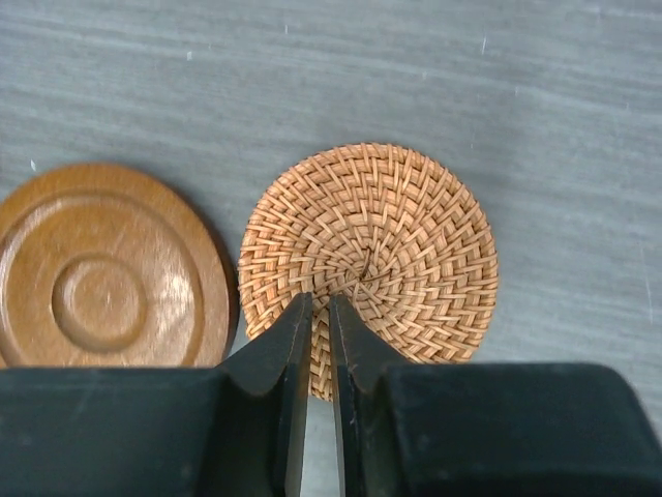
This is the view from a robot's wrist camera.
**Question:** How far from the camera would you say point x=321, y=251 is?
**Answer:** 151 mm

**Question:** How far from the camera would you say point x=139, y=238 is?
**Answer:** 155 mm

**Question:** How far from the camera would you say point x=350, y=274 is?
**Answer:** 150 mm

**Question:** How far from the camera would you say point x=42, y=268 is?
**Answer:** 161 mm

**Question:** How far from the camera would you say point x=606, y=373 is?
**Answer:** 34 mm

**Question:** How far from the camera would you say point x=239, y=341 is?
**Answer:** 163 mm

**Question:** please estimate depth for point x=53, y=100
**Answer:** 164 mm

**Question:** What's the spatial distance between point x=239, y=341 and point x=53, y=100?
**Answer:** 124 mm

